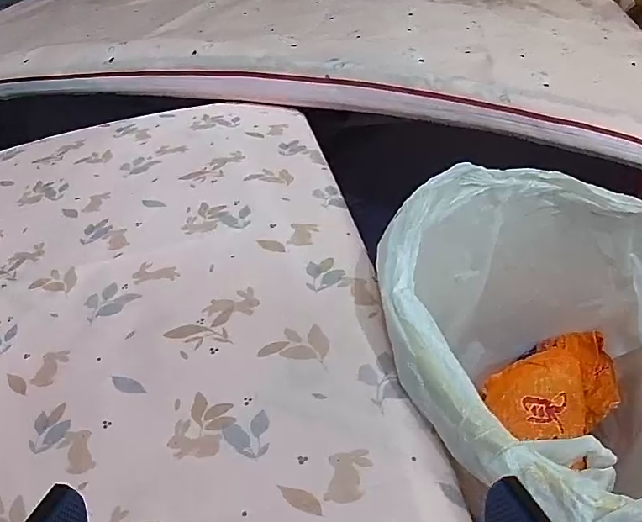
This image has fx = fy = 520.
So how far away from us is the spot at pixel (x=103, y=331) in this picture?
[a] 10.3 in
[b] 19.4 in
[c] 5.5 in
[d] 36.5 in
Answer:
[a]
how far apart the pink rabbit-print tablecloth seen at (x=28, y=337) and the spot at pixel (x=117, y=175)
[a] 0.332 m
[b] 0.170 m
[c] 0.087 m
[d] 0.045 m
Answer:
[b]
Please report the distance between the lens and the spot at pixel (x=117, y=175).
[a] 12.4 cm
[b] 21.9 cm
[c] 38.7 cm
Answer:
[c]
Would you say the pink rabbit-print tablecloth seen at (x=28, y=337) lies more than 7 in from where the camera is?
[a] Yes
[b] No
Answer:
[a]
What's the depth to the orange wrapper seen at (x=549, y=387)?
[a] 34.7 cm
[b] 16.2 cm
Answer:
[a]
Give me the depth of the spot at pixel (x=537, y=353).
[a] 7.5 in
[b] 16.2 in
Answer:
[b]
